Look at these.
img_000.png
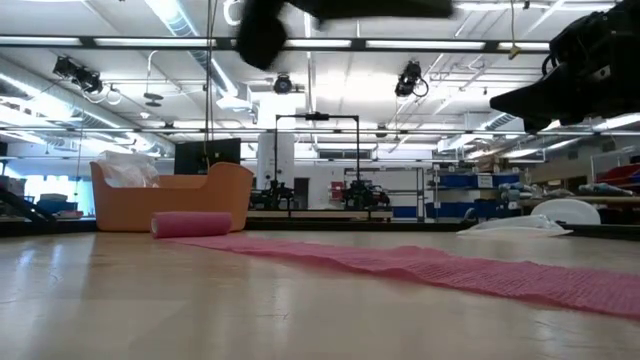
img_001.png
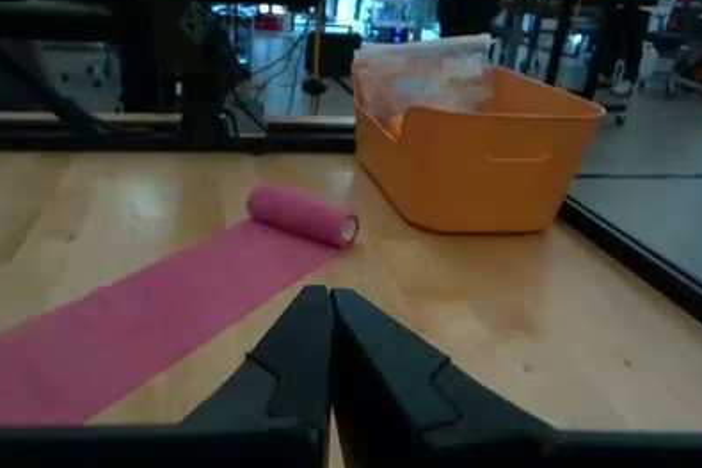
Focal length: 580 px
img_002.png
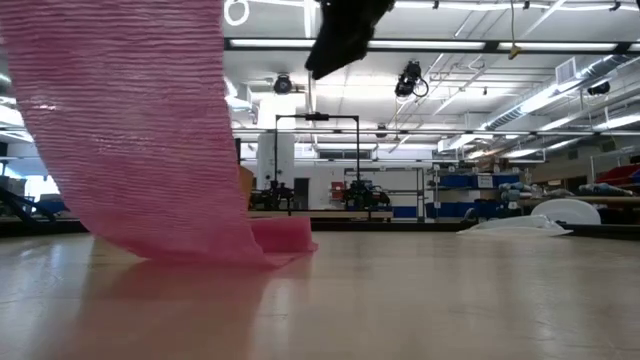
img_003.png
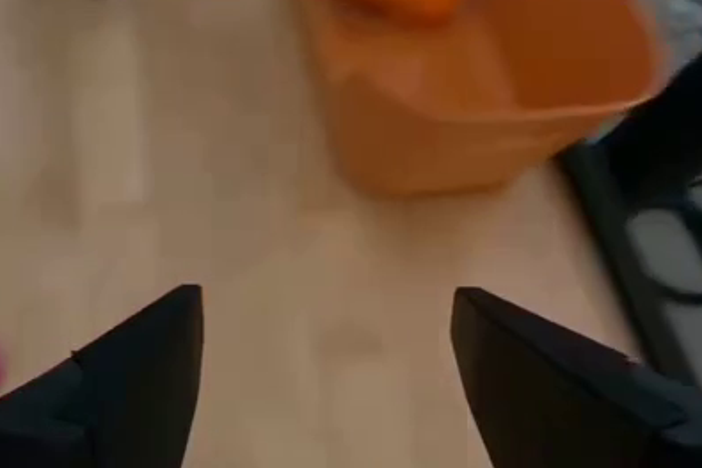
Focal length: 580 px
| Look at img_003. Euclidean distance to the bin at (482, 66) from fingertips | 39.9 centimeters |
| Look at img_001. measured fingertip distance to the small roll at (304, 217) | 39.8 centimeters |
